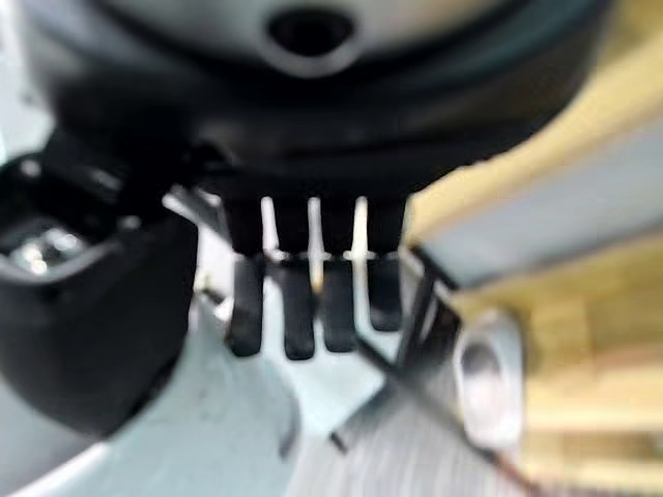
3D dist the point at (23, 245) to the point at (163, 262) = 27 mm.
3D dist the point at (395, 258) to the point at (265, 22) = 107 mm.
3D dist the point at (200, 372) to the point at (41, 244) = 55 mm.
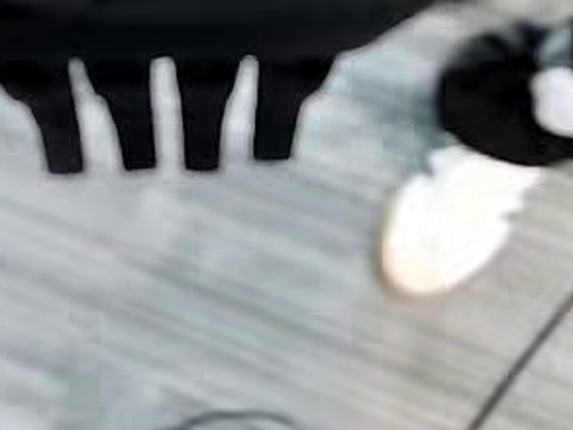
3D dist the point at (489, 20) to the point at (103, 48) = 665 mm.
3D dist the point at (279, 195) to the point at (205, 12) = 548 mm.
3D dist the point at (240, 53) to the point at (16, 348) = 574 mm.
